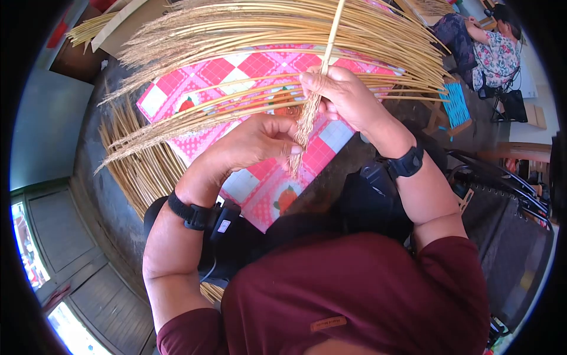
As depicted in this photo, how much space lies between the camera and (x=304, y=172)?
37.0 centimetres

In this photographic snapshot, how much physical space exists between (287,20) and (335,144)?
0.313 m

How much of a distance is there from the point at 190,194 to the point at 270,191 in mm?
181

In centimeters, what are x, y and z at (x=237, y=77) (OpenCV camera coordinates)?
(-10.8, -21.3, 33.5)

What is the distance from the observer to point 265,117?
8.63 inches

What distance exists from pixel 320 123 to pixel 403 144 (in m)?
0.201

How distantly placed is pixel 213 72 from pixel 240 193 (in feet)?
0.894

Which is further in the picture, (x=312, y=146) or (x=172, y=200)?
(x=312, y=146)

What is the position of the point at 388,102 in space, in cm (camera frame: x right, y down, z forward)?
(46.9, -34.8, 70.0)

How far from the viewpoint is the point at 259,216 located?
372mm

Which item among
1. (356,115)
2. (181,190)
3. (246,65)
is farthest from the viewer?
(246,65)

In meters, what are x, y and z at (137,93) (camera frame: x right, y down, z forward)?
(-0.706, -0.395, 0.562)

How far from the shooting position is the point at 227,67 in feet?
1.081

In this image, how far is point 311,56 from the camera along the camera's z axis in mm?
349

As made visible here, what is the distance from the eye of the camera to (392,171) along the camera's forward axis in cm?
23.0

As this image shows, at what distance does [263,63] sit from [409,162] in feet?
1.123

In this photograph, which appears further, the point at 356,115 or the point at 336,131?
the point at 336,131

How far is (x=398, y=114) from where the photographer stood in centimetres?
73.2

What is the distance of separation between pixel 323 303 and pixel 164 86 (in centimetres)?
50.4

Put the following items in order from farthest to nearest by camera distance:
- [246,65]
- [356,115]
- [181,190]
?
1. [246,65]
2. [181,190]
3. [356,115]

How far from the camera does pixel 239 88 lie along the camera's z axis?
1.108ft

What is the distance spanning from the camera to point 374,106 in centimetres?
18.0

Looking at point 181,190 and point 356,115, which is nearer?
point 356,115
